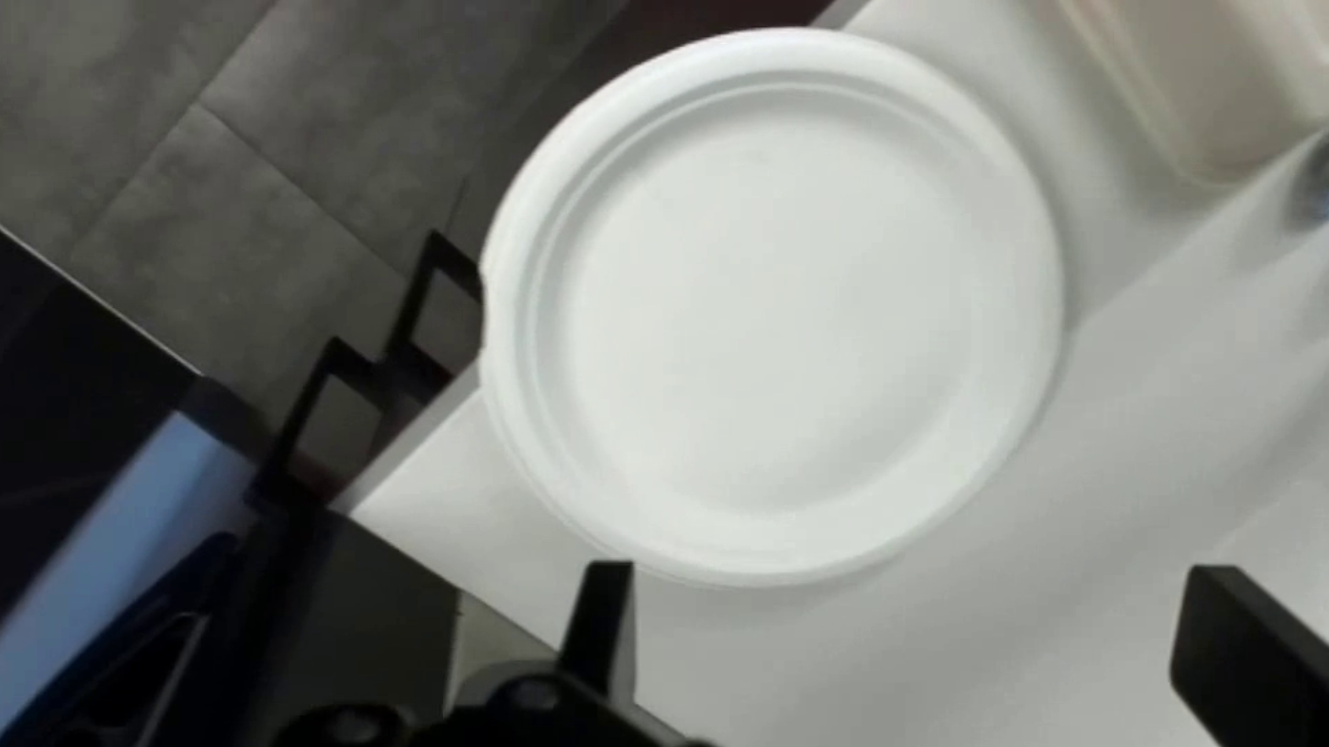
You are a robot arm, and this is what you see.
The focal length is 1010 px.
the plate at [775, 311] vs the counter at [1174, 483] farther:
the counter
